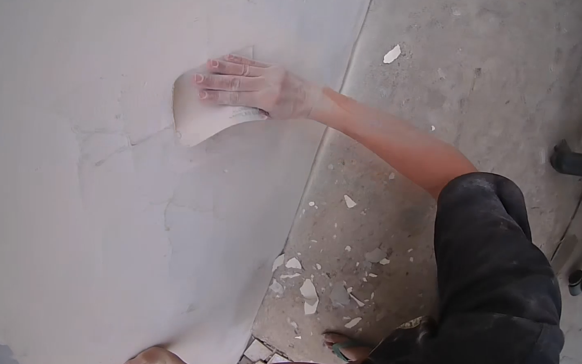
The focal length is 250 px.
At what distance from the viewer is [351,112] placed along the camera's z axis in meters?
0.304

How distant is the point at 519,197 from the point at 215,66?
0.360 metres

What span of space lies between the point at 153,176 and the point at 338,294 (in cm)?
54.6

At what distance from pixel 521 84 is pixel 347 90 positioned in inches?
15.66

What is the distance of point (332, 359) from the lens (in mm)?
681

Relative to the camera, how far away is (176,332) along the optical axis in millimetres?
419

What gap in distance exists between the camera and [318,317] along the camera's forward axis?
0.659 m

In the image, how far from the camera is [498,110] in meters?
0.353

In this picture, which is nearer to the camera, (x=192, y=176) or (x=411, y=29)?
(x=192, y=176)

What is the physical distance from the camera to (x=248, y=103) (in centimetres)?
27.3

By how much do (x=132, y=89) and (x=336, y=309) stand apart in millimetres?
670

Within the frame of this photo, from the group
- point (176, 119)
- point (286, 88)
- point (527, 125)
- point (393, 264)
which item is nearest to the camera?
point (176, 119)

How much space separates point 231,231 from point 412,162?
1.029 feet

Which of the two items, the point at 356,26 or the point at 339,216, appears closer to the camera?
the point at 356,26

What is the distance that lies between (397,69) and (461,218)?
0.370 m

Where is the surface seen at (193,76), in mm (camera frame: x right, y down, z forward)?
(-102, -108, 229)

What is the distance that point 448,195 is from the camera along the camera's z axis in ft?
0.810

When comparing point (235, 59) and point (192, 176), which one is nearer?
point (235, 59)

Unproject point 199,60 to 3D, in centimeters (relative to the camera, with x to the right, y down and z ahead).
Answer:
(-9.7, -12.6, 22.8)

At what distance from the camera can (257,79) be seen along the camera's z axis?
26.3 centimetres

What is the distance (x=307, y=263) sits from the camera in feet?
2.132

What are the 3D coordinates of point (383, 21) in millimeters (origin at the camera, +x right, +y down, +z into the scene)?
(200, -348, 437)

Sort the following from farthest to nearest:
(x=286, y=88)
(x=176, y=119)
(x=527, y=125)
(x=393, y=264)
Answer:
(x=393, y=264) → (x=527, y=125) → (x=286, y=88) → (x=176, y=119)
